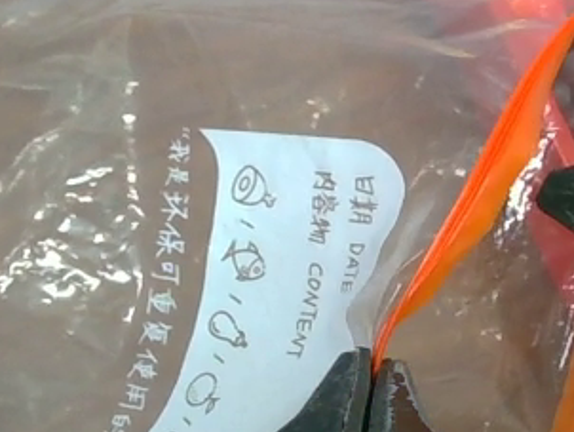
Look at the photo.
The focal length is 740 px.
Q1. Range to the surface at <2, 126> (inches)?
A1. 10.0in.

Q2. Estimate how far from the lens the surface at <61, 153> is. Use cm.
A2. 24.5cm.

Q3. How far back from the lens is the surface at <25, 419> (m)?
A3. 0.215m.

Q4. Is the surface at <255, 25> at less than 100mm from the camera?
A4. No.

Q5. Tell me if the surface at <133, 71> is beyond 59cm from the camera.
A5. No.

